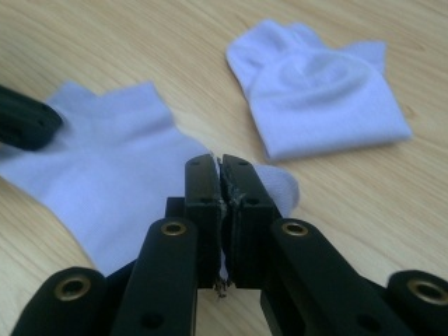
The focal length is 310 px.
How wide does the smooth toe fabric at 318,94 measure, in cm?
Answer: 8.2 cm.
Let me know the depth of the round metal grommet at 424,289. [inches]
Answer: 2.1 in.
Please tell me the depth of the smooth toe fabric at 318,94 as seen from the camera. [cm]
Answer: 17.2 cm.
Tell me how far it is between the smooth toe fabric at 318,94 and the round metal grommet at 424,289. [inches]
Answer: 5.4 in.
